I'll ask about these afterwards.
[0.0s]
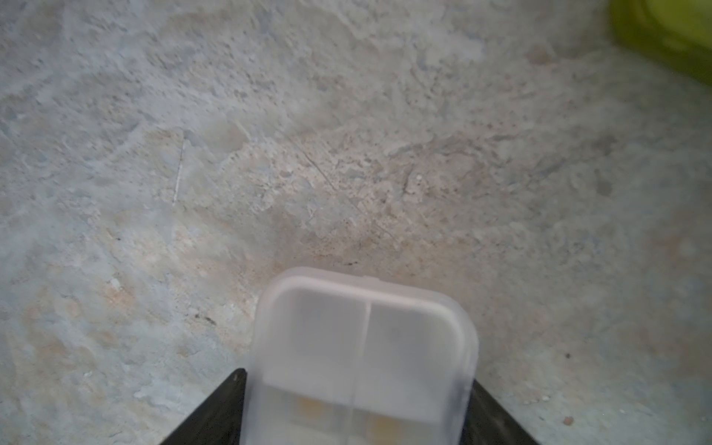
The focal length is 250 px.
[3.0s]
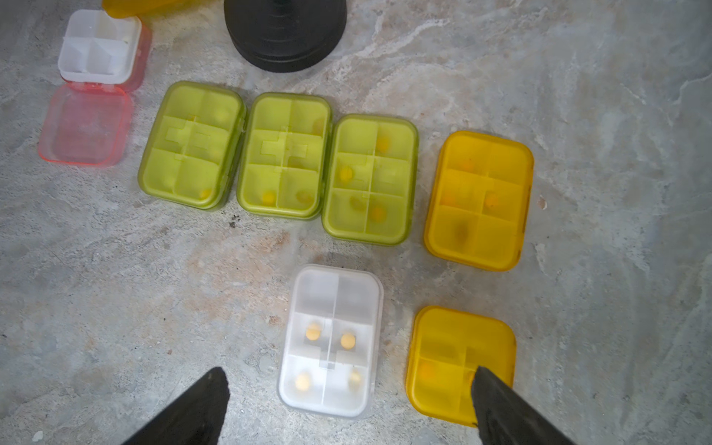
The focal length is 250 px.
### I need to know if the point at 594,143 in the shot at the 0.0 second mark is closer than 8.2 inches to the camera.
yep

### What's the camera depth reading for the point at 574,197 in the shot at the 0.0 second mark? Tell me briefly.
Depth: 3.4 inches.

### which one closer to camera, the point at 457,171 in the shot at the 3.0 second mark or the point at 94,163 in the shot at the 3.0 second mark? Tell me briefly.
The point at 457,171 in the shot at the 3.0 second mark is in front.

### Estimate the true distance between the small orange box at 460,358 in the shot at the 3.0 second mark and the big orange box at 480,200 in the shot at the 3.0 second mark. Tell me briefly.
Around 4.4 inches.

